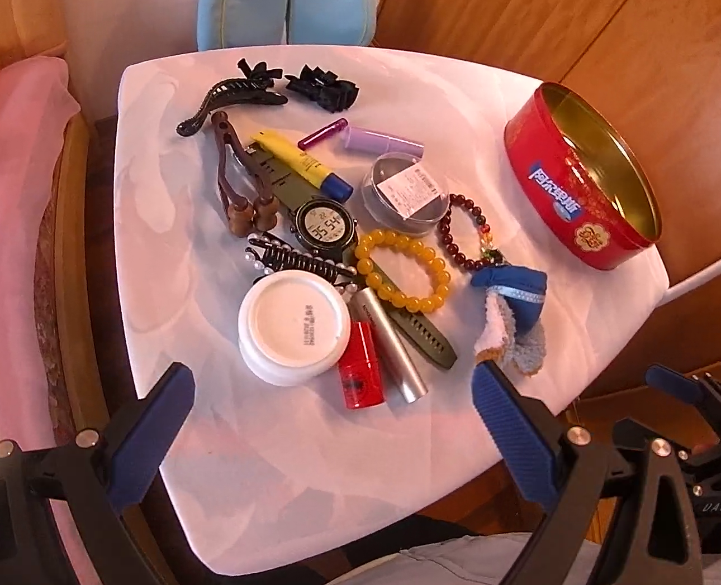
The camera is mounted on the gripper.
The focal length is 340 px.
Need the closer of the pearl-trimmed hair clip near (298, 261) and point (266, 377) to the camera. point (266, 377)
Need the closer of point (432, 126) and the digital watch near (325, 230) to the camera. digital watch near (325, 230)
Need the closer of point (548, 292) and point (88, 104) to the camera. point (548, 292)
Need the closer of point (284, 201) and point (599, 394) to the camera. point (284, 201)
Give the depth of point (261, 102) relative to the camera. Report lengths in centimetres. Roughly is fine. 28
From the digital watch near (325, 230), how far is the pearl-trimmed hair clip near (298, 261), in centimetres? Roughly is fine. 4
